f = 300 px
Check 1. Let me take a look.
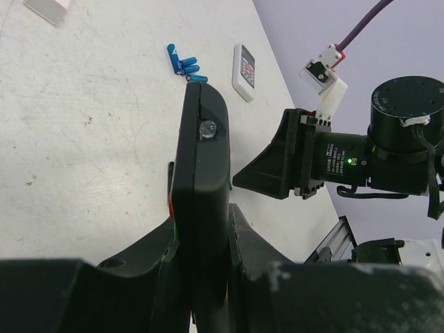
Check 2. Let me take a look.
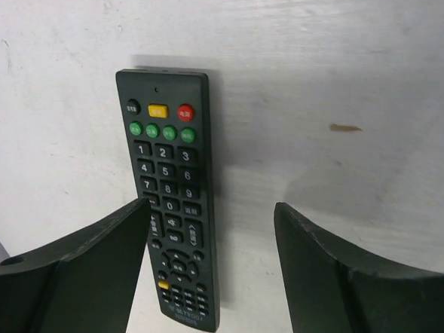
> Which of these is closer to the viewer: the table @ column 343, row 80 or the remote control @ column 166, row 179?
the table
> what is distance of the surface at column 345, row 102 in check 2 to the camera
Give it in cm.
12.1 centimetres
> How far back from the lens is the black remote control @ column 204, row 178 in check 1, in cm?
7.1 centimetres
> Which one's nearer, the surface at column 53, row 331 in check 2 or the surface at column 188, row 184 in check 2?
the surface at column 53, row 331 in check 2
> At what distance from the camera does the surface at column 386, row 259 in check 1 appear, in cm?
45.3 centimetres
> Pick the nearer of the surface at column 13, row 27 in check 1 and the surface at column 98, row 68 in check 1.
the surface at column 13, row 27 in check 1
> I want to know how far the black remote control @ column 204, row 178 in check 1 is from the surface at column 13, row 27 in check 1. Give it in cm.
27.1 centimetres
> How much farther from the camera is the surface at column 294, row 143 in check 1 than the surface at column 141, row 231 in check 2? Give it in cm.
18.0 centimetres
